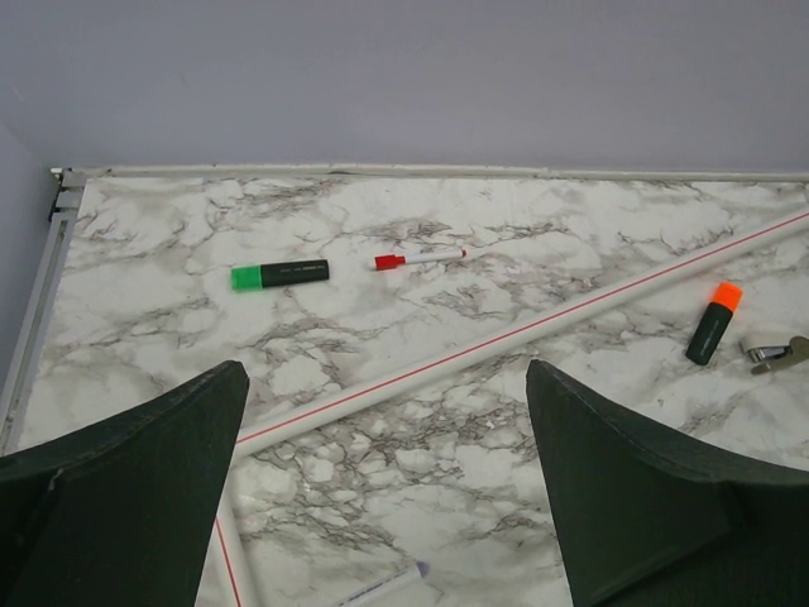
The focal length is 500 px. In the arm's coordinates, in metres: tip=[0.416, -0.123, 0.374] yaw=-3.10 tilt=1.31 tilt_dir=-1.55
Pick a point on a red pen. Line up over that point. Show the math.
Red pen: at (417, 257)
Going straight down, the gripper lands at: (376, 486)
Offset right in the picture ≈ 0.040 m
Offset up in the picture ≈ 0.248 m
Picture right, in the arm's axes = (cos(yaw), sin(yaw)) = (cos(-3.10), sin(-3.10)) = (-0.999, -0.042)
Picture up, in the arm's axes = (-sin(yaw), cos(yaw)) = (0.042, -0.999)
Move = offset right × picture right + offset up × picture up = 0.040 × (-0.999, -0.042) + 0.248 × (0.042, -0.999) = (-0.030, -0.249) m
Target = tip + move = (0.416, -0.123) + (-0.030, -0.249) = (0.386, -0.372) m
Length of the move = √((-0.030)² + (-0.249)²) = 0.251 m
Lined up already (within 0.02 m)? 0.251 ≥ 0.02, so no
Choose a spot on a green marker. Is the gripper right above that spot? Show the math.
Green marker: at (278, 273)
Going straight down, the gripper lands at: (376, 486)
Offset right in the picture ≈ -0.112 m
Offset up in the picture ≈ 0.217 m
Picture right, in the arm's axes = (cos(yaw), sin(yaw)) = (cos(-3.10), sin(-3.10)) = (-0.999, -0.042)
Picture up, in the arm's axes = (-sin(yaw), cos(yaw)) = (0.042, -0.999)
Move = offset right × picture right + offset up × picture up = -0.112 × (-0.999, -0.042) + 0.217 × (0.042, -0.999) = (0.121, -0.212) m
Target = tip + move = (0.416, -0.123) + (0.121, -0.212) = (0.537, -0.335) m
Length of the move = √(0.121² + (-0.212)²) = 0.244 m
Lined up (within 0.02 m)? 0.244 ≥ 0.02, so no
